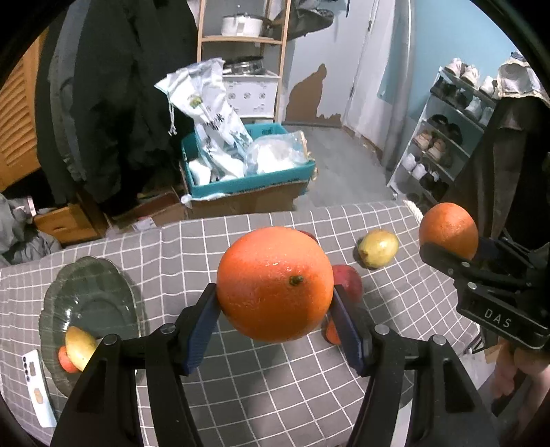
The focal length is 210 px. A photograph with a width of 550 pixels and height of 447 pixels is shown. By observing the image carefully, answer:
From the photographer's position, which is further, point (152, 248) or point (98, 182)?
point (98, 182)

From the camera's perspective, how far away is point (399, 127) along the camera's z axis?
3.833 ft

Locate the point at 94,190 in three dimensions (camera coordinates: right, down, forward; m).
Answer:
(-0.479, -0.112, 0.403)

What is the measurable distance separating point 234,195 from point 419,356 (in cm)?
51.6

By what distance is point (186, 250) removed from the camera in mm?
321

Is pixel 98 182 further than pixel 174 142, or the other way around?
pixel 174 142

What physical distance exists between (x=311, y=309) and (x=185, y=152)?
614mm

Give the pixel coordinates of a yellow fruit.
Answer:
[79,347]

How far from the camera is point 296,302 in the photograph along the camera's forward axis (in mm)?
89

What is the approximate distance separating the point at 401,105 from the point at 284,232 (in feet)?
5.181

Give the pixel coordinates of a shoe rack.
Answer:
(443, 131)

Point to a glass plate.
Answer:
[89, 296]

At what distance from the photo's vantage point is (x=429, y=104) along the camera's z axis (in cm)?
74.5

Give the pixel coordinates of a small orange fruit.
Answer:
[67,361]

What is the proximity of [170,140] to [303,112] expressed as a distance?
140.6 centimetres

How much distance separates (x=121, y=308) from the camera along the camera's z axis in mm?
253

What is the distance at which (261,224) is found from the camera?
379 millimetres

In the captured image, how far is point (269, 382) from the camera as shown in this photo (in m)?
0.229

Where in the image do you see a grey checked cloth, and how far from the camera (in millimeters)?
[261,385], 224 millimeters

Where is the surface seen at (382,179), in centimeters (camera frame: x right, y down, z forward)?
(74.5, -36.1, 128.5)

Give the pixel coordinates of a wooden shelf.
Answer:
(241, 38)

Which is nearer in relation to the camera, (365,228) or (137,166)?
(365,228)

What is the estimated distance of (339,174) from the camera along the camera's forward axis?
1.226 metres
